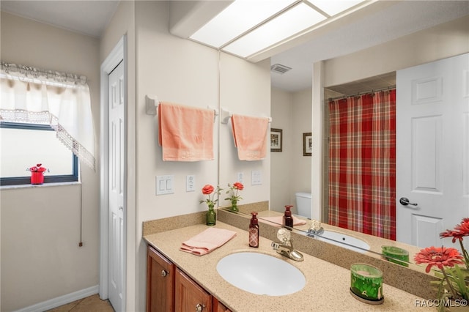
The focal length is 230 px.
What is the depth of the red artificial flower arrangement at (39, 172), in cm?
199.7
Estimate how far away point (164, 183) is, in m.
1.548
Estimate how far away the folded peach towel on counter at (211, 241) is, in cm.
132.8
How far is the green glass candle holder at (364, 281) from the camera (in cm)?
81.6
